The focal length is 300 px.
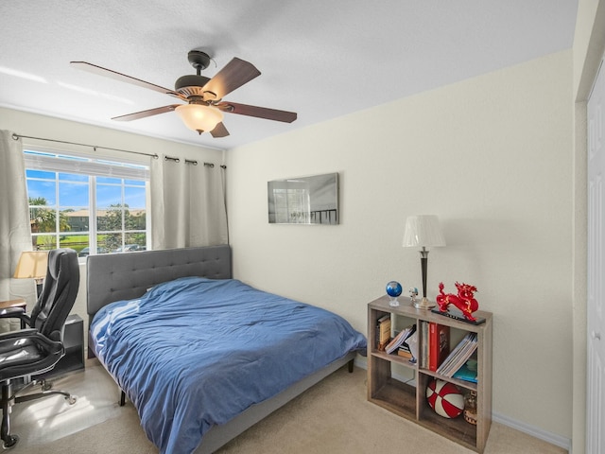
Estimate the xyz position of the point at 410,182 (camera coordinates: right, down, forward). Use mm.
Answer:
(899, -373, 2477)

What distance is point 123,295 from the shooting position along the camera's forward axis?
3.31 m

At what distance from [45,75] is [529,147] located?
133 inches

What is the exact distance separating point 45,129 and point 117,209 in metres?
1.02

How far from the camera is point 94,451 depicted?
1.81 m

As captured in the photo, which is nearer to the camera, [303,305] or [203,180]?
[303,305]

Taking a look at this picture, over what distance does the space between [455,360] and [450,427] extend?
45 cm

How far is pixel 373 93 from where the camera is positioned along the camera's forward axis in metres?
2.43

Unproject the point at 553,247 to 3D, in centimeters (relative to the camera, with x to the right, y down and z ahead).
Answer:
(157, 13, 186)

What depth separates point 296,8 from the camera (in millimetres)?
1473

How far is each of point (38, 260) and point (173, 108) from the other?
1.98m

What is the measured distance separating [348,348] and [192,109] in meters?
2.19

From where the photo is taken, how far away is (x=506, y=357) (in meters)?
2.03

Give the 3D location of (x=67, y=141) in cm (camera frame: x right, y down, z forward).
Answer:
(-242, -88, 307)

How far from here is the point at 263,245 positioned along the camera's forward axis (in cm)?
380

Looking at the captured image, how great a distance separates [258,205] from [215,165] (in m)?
0.97

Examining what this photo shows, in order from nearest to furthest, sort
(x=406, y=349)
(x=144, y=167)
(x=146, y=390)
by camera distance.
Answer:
(x=146, y=390), (x=406, y=349), (x=144, y=167)

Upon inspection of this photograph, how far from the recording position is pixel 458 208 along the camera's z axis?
2.22 meters

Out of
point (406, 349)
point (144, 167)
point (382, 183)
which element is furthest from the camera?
point (144, 167)

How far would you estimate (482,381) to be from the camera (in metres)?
1.83

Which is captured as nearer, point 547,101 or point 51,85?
point 547,101

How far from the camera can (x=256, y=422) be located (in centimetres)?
197

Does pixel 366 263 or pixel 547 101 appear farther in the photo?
pixel 366 263
